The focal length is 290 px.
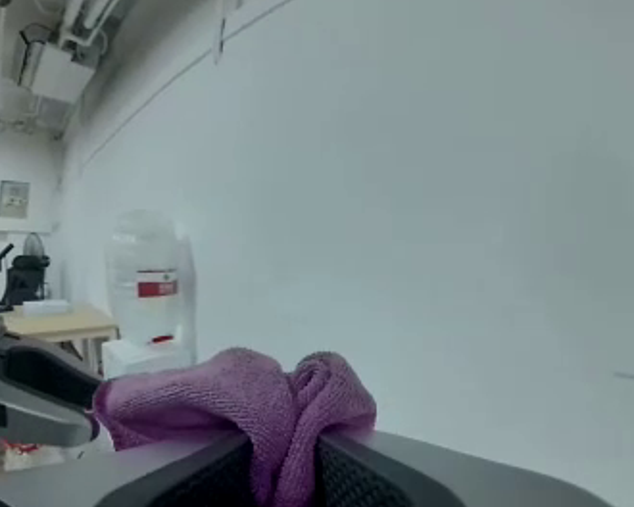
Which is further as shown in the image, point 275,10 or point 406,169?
point 275,10

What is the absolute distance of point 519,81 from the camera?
1.578 ft

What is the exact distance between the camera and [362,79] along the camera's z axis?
2.273 feet

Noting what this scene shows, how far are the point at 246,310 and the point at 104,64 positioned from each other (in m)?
3.10

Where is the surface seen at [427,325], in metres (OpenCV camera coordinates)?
(0.231, 0.147, 0.576)

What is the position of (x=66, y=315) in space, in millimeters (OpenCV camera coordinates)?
(-1722, 407, 1575)

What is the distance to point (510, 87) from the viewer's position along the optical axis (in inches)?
19.41

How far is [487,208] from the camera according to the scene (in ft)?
1.71

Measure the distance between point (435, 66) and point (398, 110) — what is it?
0.435ft

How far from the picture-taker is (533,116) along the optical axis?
46.9 cm

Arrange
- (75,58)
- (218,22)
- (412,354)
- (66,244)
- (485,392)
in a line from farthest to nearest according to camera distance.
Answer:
(66,244)
(75,58)
(218,22)
(412,354)
(485,392)

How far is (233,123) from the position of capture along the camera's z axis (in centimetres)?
98.2

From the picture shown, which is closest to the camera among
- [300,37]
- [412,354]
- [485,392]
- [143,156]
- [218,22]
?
[485,392]

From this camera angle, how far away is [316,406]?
0.319 feet

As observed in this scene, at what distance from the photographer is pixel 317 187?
0.76 m

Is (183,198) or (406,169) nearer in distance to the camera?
(406,169)

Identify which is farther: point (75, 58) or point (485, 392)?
point (75, 58)

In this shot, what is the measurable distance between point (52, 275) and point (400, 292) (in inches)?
179.90

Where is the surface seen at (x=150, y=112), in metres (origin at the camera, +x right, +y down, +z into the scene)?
(-0.931, -0.821, 1.437)

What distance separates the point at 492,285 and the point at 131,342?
46.78 inches

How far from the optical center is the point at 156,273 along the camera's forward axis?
3.229 feet

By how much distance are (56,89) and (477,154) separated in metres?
3.44

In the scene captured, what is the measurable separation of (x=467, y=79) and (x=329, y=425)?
0.70 meters
